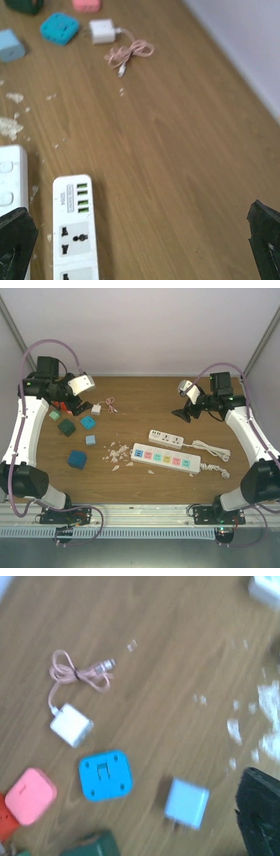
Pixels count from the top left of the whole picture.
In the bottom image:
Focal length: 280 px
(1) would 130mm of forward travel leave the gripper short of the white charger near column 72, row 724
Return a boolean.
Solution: true
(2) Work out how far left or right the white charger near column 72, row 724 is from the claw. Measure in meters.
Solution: 0.040m left
